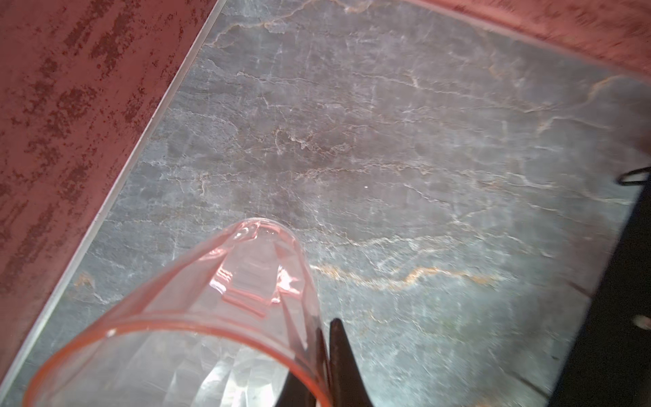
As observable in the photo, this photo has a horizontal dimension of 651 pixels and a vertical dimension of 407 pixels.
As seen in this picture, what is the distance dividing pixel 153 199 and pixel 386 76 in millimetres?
276

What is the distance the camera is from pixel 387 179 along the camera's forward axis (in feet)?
0.76

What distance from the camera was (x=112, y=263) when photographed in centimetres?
22.5

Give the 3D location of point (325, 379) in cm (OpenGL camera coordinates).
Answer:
(0.1, -5.0, -7.0)

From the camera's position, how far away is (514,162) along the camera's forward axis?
23.1 cm

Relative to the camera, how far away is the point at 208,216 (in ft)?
0.76

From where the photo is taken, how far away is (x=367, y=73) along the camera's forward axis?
0.25m

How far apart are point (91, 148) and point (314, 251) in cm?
26.8

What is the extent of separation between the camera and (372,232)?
0.22m

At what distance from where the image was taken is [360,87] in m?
0.25

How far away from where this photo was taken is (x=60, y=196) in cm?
23.9

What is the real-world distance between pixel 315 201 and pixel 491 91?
22.0 centimetres

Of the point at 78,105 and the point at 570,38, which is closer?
the point at 78,105

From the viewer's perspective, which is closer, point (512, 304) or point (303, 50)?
point (512, 304)

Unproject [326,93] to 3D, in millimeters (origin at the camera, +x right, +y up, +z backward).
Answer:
(3, 111, -251)

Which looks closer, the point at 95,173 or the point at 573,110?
the point at 573,110

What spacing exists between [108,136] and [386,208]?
0.32 meters

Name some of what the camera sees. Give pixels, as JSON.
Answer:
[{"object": "pink tumbler", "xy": [197, 299]}]
